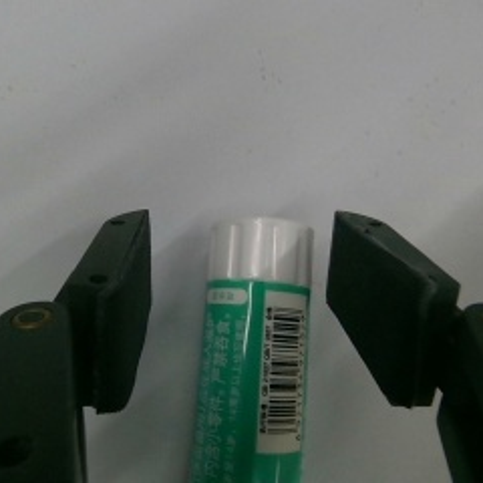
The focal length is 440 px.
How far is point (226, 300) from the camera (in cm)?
9.9
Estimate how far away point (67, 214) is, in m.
0.121
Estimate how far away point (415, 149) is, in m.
0.133
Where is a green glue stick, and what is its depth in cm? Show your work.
Location: (254, 341)
Edge pixels: (201, 348), (306, 355)
Span in pixels = sqrt((306 - 201)^2 + (355 - 348)^2) = 105 px
True span ≈ 2.4 cm
Depth = focal length * true span / span in pixels = 440 * 2.4 / 105 = 10.1 cm
